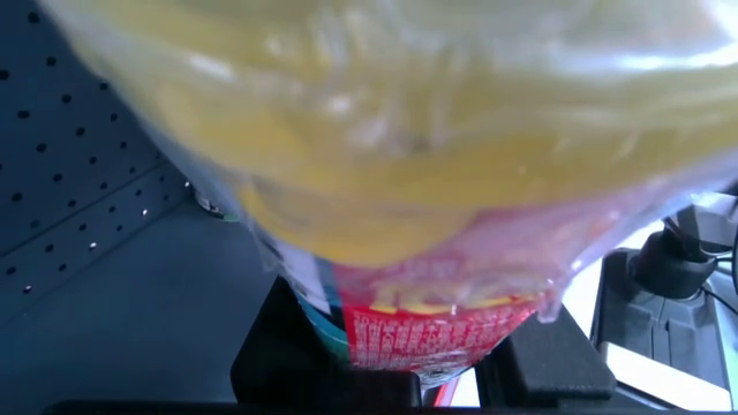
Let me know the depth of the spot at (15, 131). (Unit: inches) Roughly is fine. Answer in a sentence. From where the picture was taken, the spot at (15, 131) is about 9 in away.
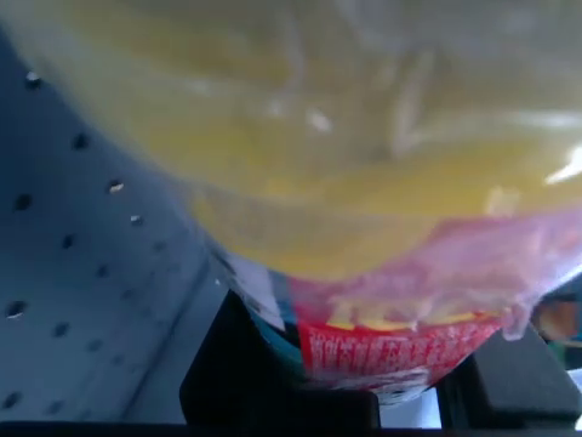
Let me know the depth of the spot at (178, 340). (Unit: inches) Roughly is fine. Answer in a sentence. From where the picture was taken, the spot at (178, 340) is about 9 in away.
